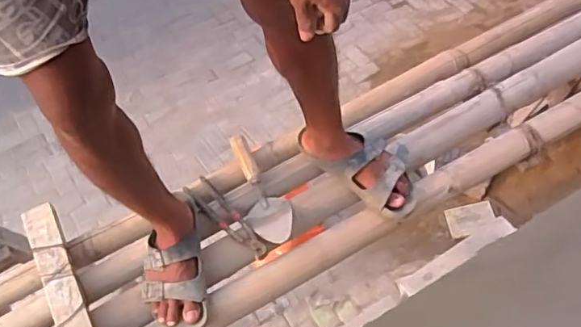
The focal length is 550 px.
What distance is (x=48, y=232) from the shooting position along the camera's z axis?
98.1cm

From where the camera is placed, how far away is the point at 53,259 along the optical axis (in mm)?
941

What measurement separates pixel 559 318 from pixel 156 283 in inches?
26.11

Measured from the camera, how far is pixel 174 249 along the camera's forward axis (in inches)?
36.18

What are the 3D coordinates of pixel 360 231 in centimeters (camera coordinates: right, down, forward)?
(12.9, 12.7, 102.3)

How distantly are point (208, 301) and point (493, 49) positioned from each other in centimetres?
81.7

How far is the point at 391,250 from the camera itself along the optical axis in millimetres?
2523

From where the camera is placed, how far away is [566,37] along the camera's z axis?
1.257 metres

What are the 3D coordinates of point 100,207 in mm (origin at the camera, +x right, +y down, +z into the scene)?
(-944, 217, 2670)

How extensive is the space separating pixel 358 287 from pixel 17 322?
5.503 feet

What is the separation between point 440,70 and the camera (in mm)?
1240

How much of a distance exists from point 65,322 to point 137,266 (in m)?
0.166

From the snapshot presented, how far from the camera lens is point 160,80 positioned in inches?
111.94

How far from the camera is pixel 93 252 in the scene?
1016 millimetres

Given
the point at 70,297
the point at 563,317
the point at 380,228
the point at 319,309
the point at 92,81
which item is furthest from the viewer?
the point at 319,309

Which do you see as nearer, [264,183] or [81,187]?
[264,183]

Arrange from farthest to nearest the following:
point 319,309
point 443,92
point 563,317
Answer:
point 319,309, point 443,92, point 563,317

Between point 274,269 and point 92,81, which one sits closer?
point 92,81

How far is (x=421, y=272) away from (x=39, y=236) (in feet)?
5.853

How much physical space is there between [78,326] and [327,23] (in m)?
0.627

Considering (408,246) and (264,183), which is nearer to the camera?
(264,183)

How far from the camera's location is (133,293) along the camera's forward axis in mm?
935

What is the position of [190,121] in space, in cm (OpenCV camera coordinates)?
(-53.2, -21.9, 287.2)
